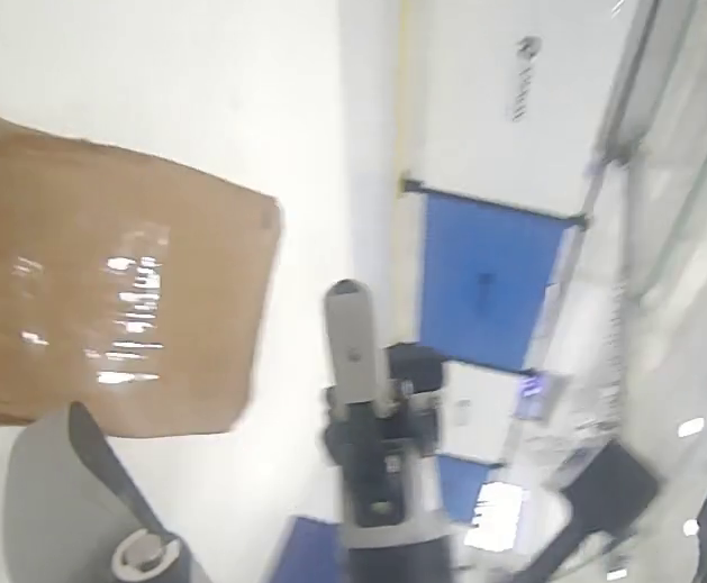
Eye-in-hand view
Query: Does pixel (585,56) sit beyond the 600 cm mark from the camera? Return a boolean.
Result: false
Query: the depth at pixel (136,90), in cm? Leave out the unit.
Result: 30.5
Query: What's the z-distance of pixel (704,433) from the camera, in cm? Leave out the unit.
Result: 539.6
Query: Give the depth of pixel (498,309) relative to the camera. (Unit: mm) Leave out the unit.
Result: 3926
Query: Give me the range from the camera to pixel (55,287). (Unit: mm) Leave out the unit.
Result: 150
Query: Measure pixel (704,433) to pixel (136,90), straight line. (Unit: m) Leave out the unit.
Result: 6.722
